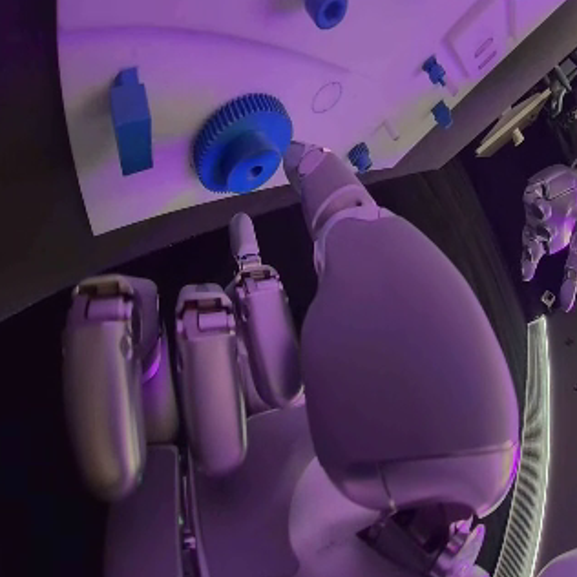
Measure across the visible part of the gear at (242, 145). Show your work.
Physical span ≈ 5.5 cm
Edges: (198, 175), (288, 115)
Apparent span = sqrt((288 - 198)^2 + (175 - 115)^2) = 108 px
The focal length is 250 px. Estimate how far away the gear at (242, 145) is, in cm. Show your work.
Distance = focal length * physical span / apparent span = 250 * 5.5 / 108 = 12.7 cm
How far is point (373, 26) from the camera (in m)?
0.104
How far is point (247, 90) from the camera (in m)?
0.107
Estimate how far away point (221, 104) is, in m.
0.106
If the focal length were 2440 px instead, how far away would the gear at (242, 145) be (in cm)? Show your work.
Distance = focal length * physical span / apparent span = 2440 * 5.5 / 108 = 124.3 cm
